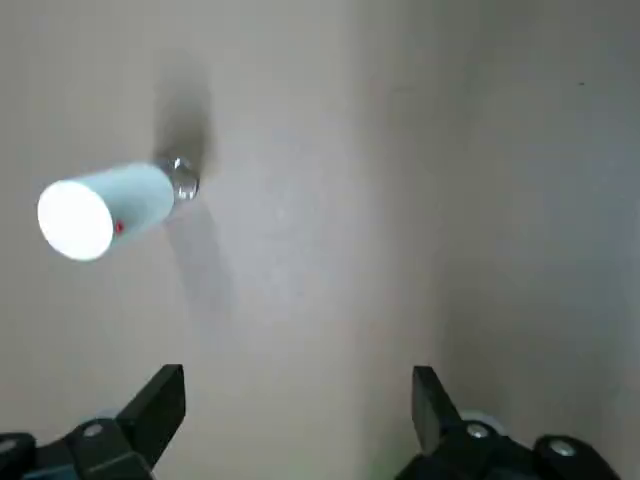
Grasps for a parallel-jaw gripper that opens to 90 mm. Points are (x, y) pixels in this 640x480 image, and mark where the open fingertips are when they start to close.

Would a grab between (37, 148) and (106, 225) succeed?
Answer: No

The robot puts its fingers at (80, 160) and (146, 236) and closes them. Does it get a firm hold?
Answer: Yes

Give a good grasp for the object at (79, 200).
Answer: [[72, 164], [123, 256]]

